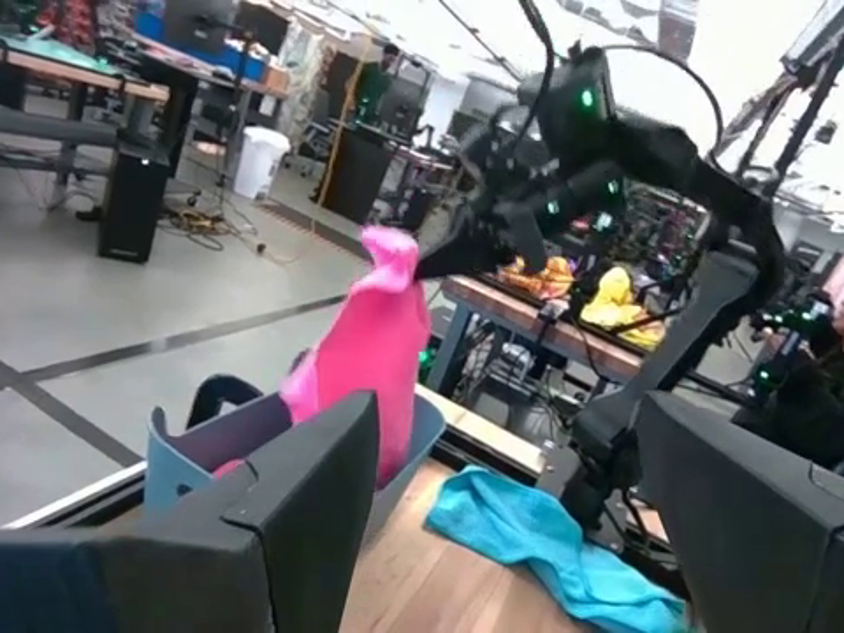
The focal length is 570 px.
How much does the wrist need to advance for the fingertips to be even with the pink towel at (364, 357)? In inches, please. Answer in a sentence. The remaining forward travel before the fingers are even with the pink towel at (364, 357) is 12.8 inches.
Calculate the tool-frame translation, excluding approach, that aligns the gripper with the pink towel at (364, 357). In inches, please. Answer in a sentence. To center the pink towel at (364, 357) on the tool axis, the gripper moves 3.6 inches left and 5.1 inches down.
